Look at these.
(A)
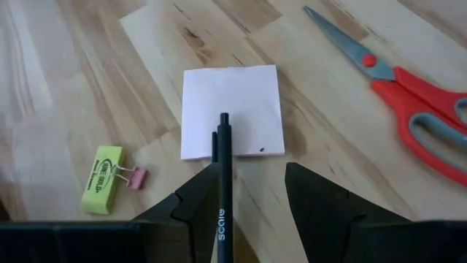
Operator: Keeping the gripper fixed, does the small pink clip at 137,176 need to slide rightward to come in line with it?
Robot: yes
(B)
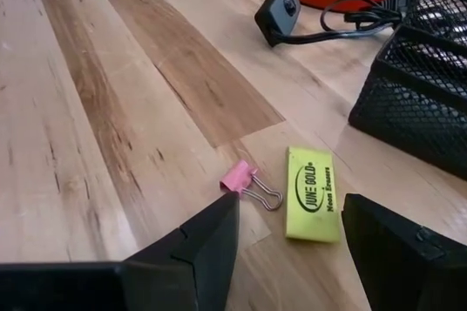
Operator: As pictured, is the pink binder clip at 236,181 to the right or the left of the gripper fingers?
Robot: left
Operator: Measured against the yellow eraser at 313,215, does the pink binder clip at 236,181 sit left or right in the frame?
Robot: left
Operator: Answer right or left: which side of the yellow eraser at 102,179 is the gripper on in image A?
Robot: right
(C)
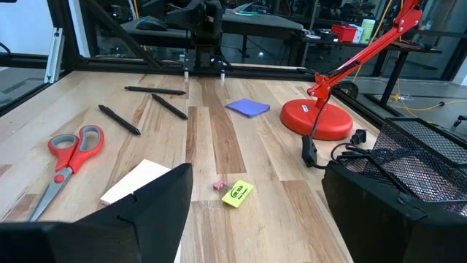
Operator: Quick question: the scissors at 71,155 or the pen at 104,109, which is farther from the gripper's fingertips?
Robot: pen
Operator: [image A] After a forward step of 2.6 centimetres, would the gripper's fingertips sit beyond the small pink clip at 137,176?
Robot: no
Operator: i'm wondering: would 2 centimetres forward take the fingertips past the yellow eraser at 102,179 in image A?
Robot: no
